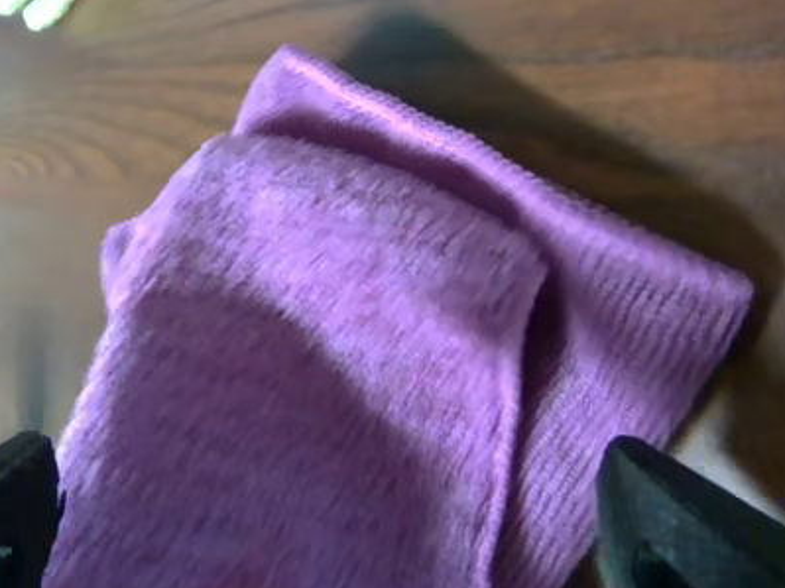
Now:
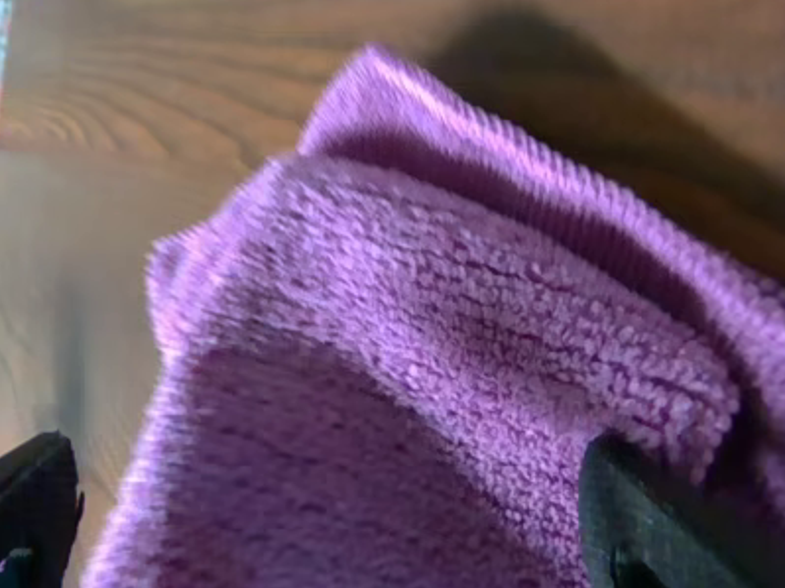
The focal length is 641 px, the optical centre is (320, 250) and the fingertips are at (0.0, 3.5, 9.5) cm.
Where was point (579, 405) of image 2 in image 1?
[431, 292]
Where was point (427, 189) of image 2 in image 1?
[324, 149]
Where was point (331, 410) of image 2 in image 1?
[249, 335]
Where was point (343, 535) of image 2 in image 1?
[265, 432]
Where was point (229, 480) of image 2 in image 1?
[163, 394]
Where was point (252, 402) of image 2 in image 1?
[182, 332]
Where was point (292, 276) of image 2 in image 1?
[214, 227]
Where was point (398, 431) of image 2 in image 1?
[303, 349]
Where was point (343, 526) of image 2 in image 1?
[265, 424]
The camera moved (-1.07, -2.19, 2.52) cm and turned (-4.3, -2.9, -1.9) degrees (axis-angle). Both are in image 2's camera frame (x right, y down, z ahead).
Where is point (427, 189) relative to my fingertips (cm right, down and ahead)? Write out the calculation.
Match in image 1: (324, 149)
Lens distortion: small
Corrected for the turn = (324, 149) rotated by (4.3, 2.9, 1.9) degrees = (361, 100)
Shift in y = 100 − 189 = -89 px
Pixels from centre = 100 − 250 = -150 px
Depth = (focal length × move down − pixels from centre × move ahead) / shift = (641 × (-2.19) − (-150) × 2.52) / (-89) = (-1403.79 − (-378)) / (-89) = -1025.79 / (-89) = 11.5 cm
Right of the camera = (x − centre x) × depth / focal length = (427 − 320) × 11.5 / 641 = 1.9 cm
Down from the camera = (y − centre y) × depth / focal length = (189 − 250) × 11.5 / 641 = -1.1 cm
Offset = (right, down, depth) − fingertips = (1.9, -1.1, 11.5) − (0.0, 3.5, 9.5) = (1.9, -4.6, 2.0) cm
Would the fingertips close on that exact spot? no
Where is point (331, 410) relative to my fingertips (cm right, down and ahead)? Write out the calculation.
Match in image 1: (249, 335)
Lens distortion: small
Corrected for the turn = (249, 335) rotated by (4.3, 2.9, 1.9) degrees = (280, 284)
Shift in y = 284 − 410 = -126 px
Pixels from centre = 284 − 250 = 34 px
Depth = (focal length × move down − pixels from centre × move ahead) / shift = (641 × (-2.19) − 34 × 2.52) / (-126) = (-1403.79 − 85.68) / (-126) = -1489.47 / (-126) = 11.8 cm
Right of the camera = (x − centre x) × depth / focal length = (331 − 320) × 11.8 / 641 = 0.2 cm
Down from the camera = (y − centre y) × depth / focal length = (410 − 250) × 11.8 / 641 = 2.9 cm
Offset = (right, down, depth) − fingertips = (0.2, 2.9, 11.8) − (0.0, 3.5, 9.5) = (0.2, -0.6, 2.3) cm
Would the fingertips close on that exact spot? no
